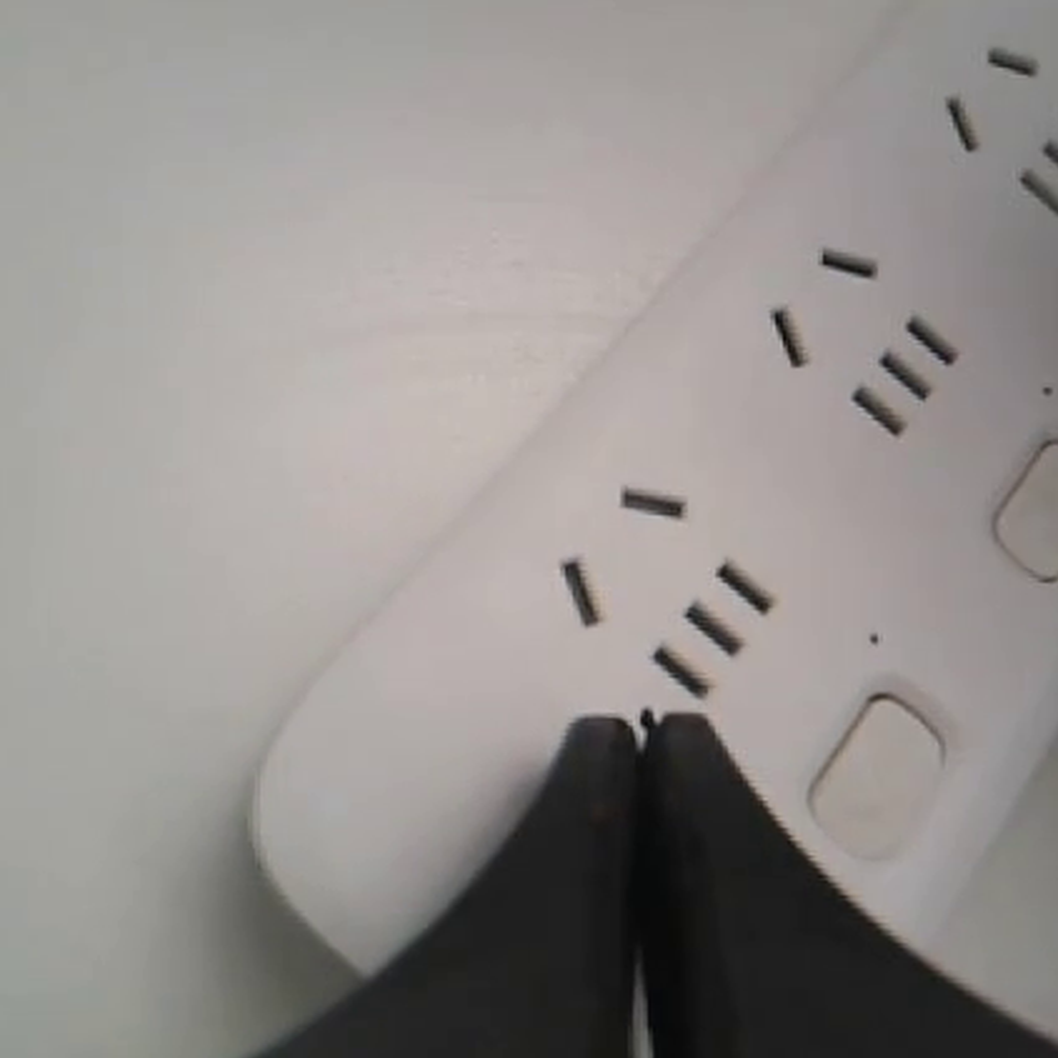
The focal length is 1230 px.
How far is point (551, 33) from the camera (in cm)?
17.9
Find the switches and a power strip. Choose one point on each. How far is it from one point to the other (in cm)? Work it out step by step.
Switches: at (871, 776), depth ≈ 14.4 cm
Power strip: at (451, 766), depth ≈ 12.9 cm
Difference across the image ≈ 4.7 cm
Depth difference = 14.4 - 12.9 = 1.5 cm
Total distance = sqrt(difference across the image^2 + depth difference^2) = sqrt(4.7^2 + 1.5^2) = 4.9 cm
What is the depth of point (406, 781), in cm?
12.8
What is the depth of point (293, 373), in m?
0.159
